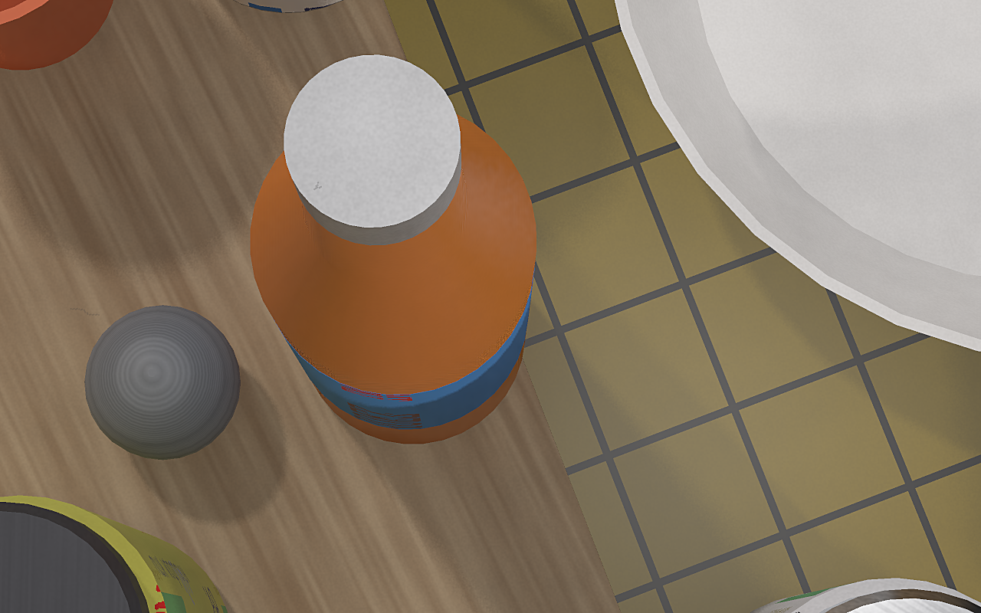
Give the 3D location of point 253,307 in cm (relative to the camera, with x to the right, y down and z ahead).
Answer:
(-6.4, 0.0, 62.5)

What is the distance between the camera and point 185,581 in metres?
0.541

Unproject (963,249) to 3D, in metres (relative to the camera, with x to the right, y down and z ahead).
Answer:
(0.126, -0.015, 0.623)

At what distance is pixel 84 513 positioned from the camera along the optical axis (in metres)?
0.488

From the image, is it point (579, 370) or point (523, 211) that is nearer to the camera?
point (523, 211)

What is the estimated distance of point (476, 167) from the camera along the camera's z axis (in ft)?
1.509

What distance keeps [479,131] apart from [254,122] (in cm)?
15.9

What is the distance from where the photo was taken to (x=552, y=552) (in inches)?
24.22

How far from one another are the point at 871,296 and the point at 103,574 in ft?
0.702

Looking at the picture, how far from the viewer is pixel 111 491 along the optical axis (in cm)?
61.7

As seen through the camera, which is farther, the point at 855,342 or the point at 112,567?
the point at 855,342

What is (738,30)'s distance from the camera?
632mm

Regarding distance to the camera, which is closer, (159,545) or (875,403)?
(159,545)

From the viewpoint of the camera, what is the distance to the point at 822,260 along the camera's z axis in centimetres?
58.7

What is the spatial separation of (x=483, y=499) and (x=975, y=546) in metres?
0.130

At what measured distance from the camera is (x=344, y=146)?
0.395 meters

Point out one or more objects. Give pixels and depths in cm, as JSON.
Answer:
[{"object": "bottle", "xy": [395, 252], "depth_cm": 42.0}]

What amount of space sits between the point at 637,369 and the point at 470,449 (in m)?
0.049
